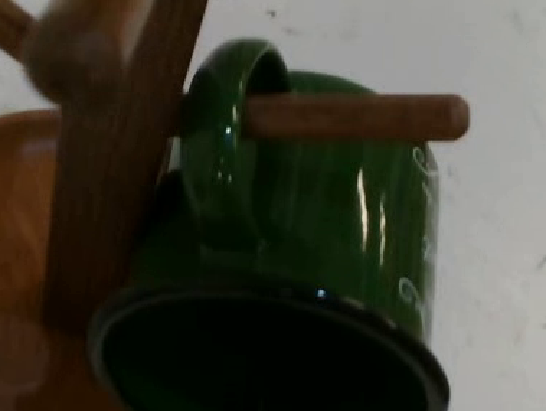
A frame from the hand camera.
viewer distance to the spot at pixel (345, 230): 0.187 meters
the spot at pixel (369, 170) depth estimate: 0.197 meters
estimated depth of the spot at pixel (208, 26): 0.390 meters
